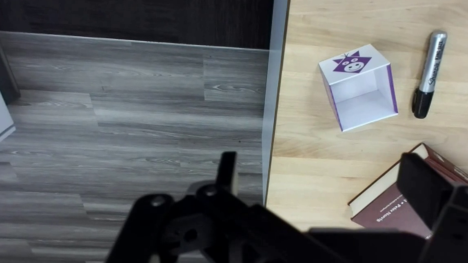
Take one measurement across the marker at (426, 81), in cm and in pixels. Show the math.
True size: about 14.1 cm
Edge pixels: (416, 118), (441, 30)
Apparent size = sqrt((441 - 416)^2 + (118 - 30)^2) = 91 px
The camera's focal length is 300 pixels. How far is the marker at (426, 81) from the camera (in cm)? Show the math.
Distance from the camera = focal length * true size / apparent size = 300 * 14.1 / 91 = 46.5 cm
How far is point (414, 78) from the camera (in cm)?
47.8
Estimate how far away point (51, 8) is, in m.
1.24
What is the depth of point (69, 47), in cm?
133.4
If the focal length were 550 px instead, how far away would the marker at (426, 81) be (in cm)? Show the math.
Distance from the camera = focal length * true size / apparent size = 550 * 14.1 / 91 = 85.2 cm
